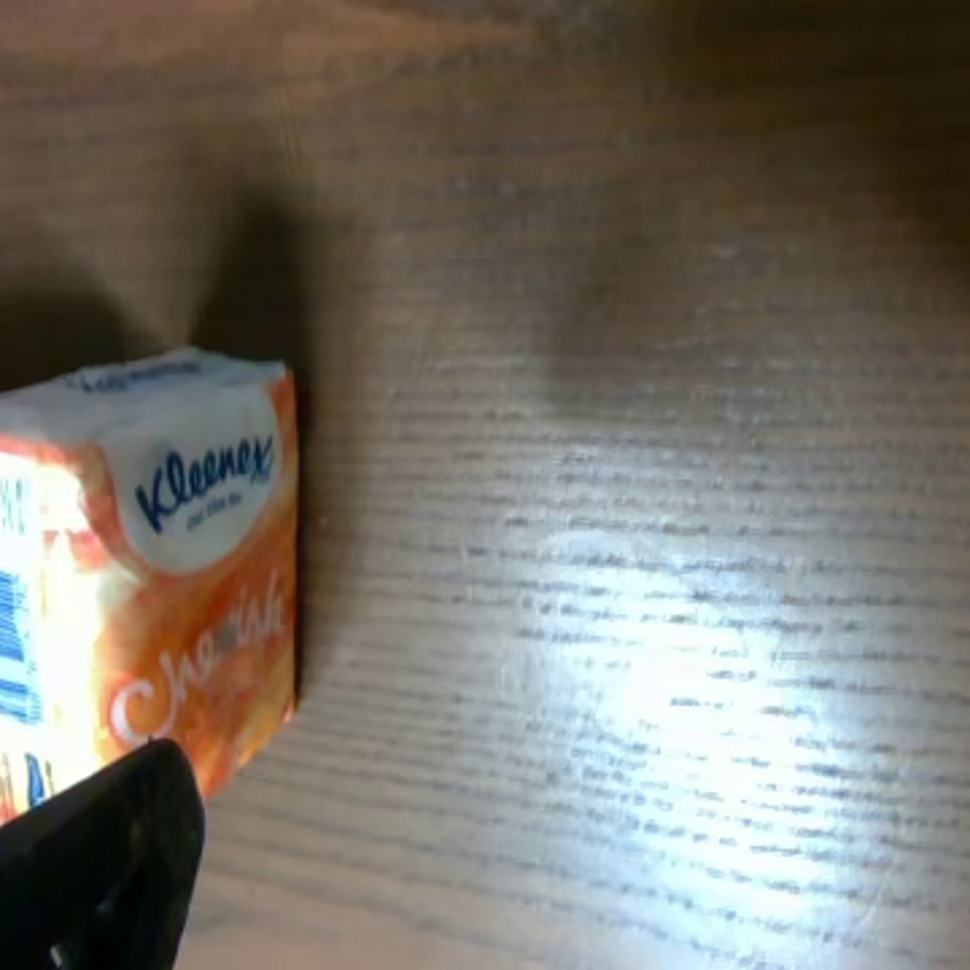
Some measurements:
depth reading for the orange tissue pack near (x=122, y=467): 12 centimetres
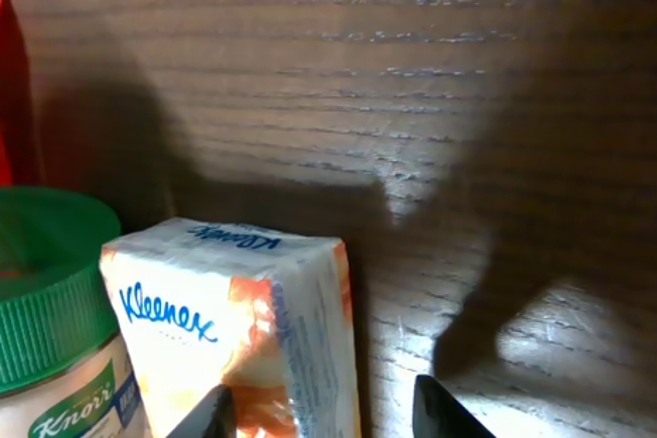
depth reading for the green-lidded jar: 10 centimetres
